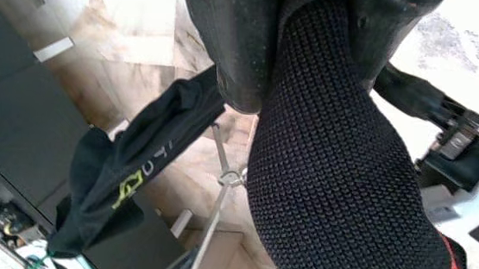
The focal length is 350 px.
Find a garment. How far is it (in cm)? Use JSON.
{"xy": [343, 228], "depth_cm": 5.7}
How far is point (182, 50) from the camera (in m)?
1.059
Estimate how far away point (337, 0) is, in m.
0.060
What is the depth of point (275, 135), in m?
0.062
